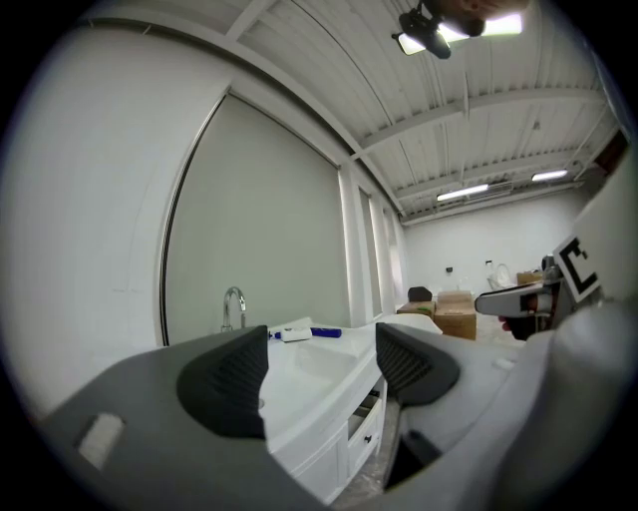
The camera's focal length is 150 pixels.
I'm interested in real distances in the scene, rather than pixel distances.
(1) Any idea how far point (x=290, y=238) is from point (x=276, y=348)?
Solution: Approximately 72.1 cm
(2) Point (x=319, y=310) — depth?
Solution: Approximately 115.2 cm
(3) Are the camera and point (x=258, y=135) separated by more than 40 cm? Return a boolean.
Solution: True
